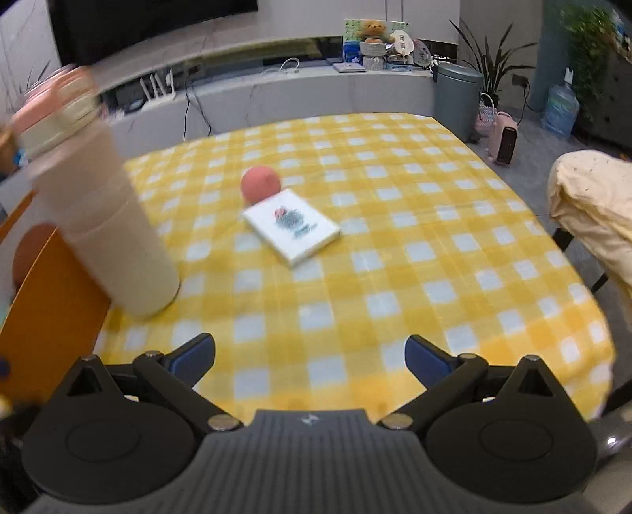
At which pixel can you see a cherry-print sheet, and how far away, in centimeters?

This photo doesn't show any cherry-print sheet.

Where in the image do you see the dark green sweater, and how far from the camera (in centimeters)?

I can't find the dark green sweater in this picture.

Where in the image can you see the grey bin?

[456, 99]

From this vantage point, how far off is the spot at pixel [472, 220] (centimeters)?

About 31.6cm from the camera.

